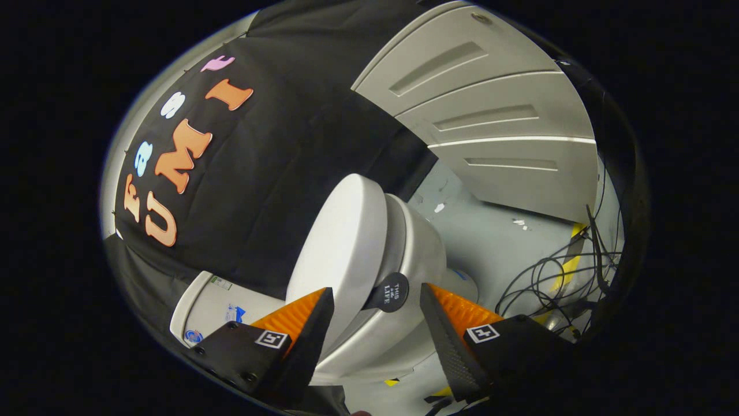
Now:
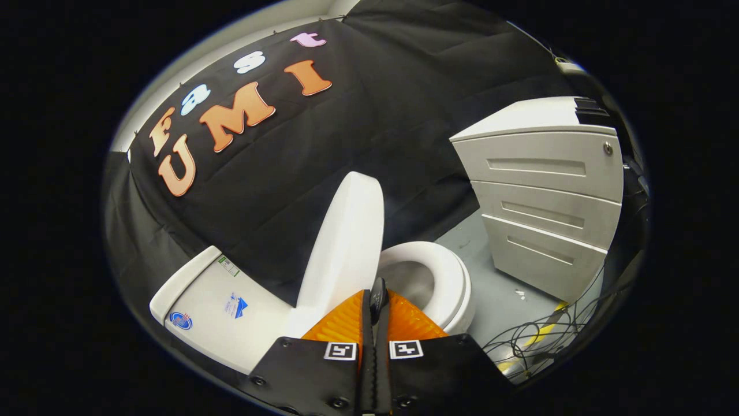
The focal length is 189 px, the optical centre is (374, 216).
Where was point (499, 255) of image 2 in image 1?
[473, 185]
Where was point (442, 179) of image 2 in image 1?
[399, 131]
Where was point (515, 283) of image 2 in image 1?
[509, 212]
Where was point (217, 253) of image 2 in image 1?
[208, 275]
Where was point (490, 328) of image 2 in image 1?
[501, 274]
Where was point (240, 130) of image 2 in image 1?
[191, 166]
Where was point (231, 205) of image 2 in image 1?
[216, 231]
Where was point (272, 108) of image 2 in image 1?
[209, 134]
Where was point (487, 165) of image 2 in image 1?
[394, 94]
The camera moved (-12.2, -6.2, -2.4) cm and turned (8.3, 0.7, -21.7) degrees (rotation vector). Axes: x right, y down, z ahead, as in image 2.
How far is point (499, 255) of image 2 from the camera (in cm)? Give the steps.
Match in image 1: (473, 185)
Lens distortion: too large to triangulate
Depth by eye ≈ 52.8 cm
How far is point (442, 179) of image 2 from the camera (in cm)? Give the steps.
Match in image 1: (399, 131)
Lens distortion: too large to triangulate
Depth by eye ≈ 104.7 cm
